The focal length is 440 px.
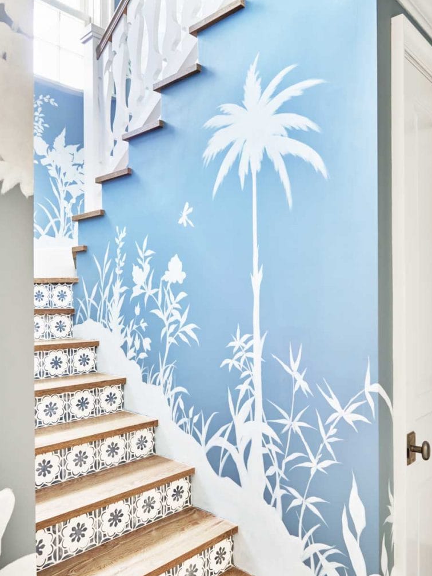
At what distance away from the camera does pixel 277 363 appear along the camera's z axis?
5.31ft

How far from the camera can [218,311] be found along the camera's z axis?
183 cm

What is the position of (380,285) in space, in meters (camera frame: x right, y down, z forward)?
(0.50, -0.01, 1.36)

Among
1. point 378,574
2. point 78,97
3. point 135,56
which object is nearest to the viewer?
point 378,574

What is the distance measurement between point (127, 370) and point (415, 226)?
1491 mm

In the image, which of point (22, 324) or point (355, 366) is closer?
point (22, 324)

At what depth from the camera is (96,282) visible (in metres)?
2.47

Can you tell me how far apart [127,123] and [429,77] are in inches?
58.9

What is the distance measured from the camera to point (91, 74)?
2.64 metres

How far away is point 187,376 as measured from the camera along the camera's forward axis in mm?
1959

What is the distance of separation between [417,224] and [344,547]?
3.76 ft

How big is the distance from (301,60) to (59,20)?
3.25 metres

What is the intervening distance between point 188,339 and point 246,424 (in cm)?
46

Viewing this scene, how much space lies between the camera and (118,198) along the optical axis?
2337 mm

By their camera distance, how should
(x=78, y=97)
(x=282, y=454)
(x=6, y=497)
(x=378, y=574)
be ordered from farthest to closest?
(x=78, y=97), (x=282, y=454), (x=378, y=574), (x=6, y=497)

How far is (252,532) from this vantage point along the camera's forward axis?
1689 millimetres

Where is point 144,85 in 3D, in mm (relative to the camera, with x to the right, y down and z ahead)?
(-371, -1048, 2293)

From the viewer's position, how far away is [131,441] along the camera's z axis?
6.64 feet

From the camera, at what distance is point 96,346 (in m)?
2.42

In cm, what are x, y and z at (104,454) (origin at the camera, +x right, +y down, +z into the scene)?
(-48, 72, 191)

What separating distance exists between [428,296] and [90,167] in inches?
76.7

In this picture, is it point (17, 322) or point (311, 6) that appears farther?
point (311, 6)
